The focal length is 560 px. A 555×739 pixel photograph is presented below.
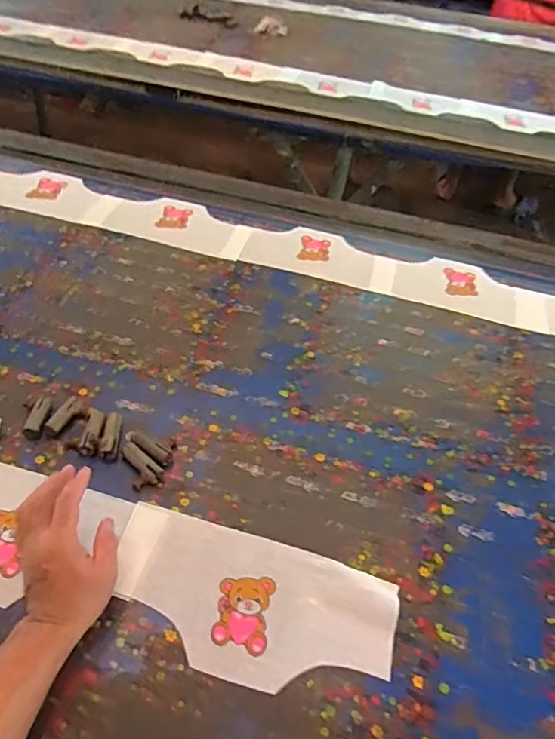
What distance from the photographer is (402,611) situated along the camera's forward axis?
638 millimetres

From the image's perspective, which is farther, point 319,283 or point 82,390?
point 319,283

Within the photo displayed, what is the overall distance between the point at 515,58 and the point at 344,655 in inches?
88.32

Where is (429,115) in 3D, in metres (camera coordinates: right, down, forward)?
(0.415, -0.698, 1.667)

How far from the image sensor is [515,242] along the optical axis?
1.237 m

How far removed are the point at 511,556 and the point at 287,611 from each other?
0.999ft

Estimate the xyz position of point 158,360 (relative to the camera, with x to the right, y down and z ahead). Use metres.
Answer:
(-0.186, -0.010, 0.859)

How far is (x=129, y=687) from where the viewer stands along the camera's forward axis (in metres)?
0.529

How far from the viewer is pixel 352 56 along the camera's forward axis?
198.3 centimetres

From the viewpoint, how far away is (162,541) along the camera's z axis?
0.654m

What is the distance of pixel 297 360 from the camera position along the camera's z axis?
0.896 meters

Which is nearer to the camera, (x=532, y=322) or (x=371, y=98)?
(x=532, y=322)

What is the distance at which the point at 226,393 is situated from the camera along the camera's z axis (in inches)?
32.91

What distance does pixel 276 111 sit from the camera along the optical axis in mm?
1736

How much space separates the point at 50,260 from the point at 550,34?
2300 mm

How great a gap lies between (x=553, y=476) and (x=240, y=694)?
0.532m

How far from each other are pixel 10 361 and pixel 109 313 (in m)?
0.180

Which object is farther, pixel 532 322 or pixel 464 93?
pixel 464 93

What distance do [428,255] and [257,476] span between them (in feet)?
2.222

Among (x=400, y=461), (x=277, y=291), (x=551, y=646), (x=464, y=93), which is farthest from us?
(x=464, y=93)

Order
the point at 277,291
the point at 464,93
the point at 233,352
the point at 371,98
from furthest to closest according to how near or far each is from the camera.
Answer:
the point at 464,93
the point at 371,98
the point at 277,291
the point at 233,352

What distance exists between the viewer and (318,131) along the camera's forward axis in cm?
176.6

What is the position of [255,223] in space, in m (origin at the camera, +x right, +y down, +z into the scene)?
(-0.049, -0.292, 1.169)
